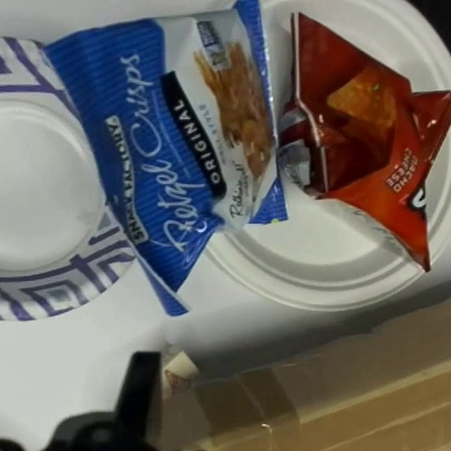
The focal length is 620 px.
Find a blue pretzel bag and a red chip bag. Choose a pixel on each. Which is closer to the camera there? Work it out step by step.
Blue pretzel bag: at (170, 134), depth ≈ 31.0 cm
Red chip bag: at (373, 143), depth ≈ 36.2 cm
Compare the depths: 31.0 < 36.2
Answer: blue pretzel bag
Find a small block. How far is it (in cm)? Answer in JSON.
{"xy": [178, 371], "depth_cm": 37.1}
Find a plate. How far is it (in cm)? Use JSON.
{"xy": [321, 291], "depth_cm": 40.8}
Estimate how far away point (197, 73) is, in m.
0.314
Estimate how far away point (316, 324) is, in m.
0.428
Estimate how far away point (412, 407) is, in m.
0.370
